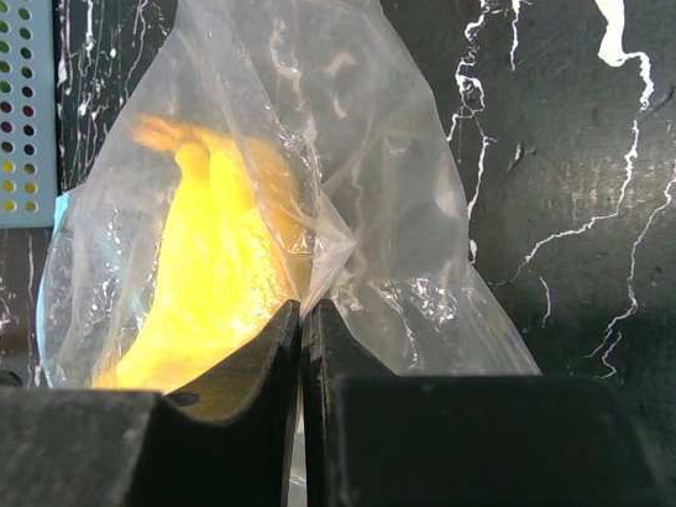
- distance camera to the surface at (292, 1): 8.5 inches.
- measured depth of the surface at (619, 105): 6.1 inches.
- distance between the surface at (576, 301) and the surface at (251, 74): 6.4 inches.
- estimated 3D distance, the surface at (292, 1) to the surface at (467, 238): 5.2 inches.
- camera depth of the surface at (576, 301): 6.5 inches.
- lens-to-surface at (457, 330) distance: 7.1 inches.
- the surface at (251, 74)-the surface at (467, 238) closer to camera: The surface at (467, 238).
